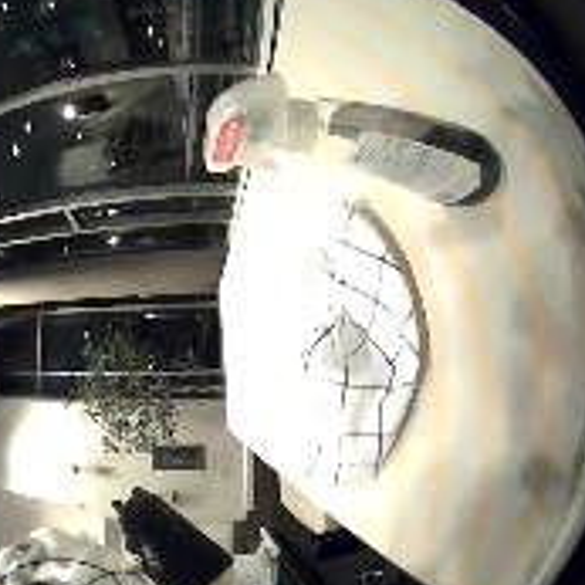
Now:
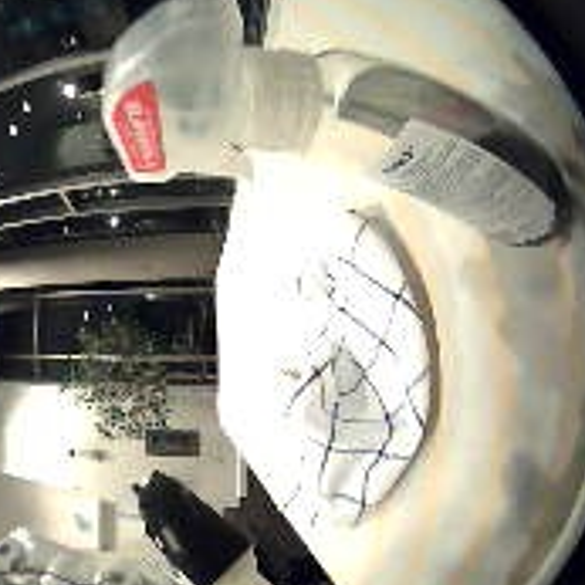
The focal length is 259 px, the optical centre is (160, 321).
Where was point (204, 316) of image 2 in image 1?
[205, 331]
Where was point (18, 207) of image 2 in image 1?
[23, 225]
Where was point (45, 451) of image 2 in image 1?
[48, 469]
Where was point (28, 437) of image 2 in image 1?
[31, 454]
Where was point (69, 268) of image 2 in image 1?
[71, 286]
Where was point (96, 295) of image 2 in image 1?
[98, 312]
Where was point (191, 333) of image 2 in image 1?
[191, 349]
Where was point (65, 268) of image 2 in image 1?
[68, 286]
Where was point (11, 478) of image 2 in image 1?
[13, 495]
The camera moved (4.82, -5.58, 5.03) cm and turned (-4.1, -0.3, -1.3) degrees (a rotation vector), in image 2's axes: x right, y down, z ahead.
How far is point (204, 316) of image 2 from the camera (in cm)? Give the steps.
Match in image 1: (205, 331)
Lens distortion: small
Corrected for the turn = (205, 331) rotated by (4.1, 0.3, 1.3) degrees = (206, 313)
Parallax in y = 313 - 316 = -3 px, too small to triangulate
Depth: about 423.8 cm
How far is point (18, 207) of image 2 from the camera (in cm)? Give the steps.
Match in image 1: (23, 225)
Lens distortion: too large to triangulate
Depth: about 282.7 cm
